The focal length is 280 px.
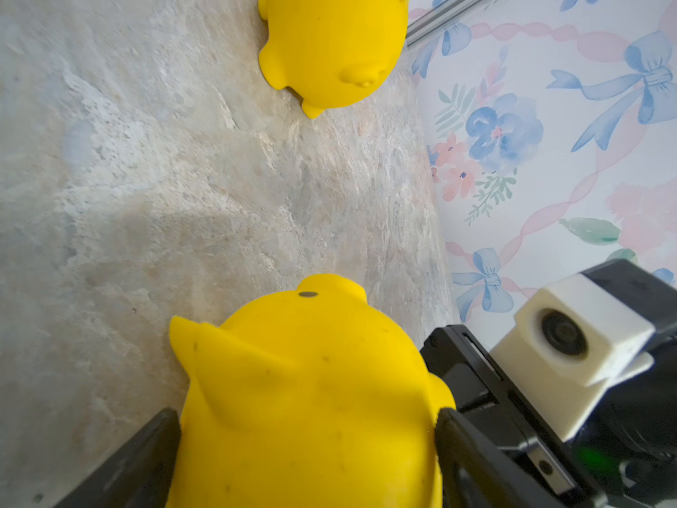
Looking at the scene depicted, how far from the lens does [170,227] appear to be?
131 millimetres

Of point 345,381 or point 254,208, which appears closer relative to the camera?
point 345,381

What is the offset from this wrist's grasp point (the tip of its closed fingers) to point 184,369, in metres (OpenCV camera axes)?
(-0.061, -0.002, 0.030)

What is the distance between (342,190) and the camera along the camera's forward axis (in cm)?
29.1

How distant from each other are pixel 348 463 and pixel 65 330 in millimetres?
105

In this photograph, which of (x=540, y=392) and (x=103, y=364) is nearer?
(x=103, y=364)

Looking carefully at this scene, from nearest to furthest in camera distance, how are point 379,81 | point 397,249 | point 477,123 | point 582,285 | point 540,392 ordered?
point 582,285 < point 540,392 < point 379,81 < point 397,249 < point 477,123

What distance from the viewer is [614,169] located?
1.896 feet

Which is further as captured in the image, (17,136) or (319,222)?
(319,222)

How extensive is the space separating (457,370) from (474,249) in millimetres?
593

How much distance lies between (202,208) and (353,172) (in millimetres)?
203

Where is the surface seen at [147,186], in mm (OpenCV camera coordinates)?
(-90, -29, 125)

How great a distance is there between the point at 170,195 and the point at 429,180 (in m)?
0.60

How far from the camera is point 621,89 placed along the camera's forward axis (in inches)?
22.10

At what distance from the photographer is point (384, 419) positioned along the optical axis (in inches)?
3.19

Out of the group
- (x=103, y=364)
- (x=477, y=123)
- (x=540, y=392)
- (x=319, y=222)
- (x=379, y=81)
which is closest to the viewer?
(x=103, y=364)

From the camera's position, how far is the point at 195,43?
0.16 m

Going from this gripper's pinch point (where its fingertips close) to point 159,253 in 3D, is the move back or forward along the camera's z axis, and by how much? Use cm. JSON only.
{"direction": "forward", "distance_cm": 3.1}

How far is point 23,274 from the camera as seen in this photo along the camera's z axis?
0.09 meters

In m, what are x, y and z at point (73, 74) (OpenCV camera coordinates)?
(-0.109, -0.069, 0.106)

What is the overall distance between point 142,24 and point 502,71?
2.343 feet

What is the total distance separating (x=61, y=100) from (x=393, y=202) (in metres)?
0.37

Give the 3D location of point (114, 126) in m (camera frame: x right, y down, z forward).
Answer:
(-0.100, -0.053, 0.116)

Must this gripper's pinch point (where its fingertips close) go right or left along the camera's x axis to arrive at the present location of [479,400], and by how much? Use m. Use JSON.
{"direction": "right", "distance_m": 0.088}

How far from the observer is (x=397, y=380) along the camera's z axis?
88mm

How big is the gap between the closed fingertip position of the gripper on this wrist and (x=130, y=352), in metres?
0.08

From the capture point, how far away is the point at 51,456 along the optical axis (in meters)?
0.08
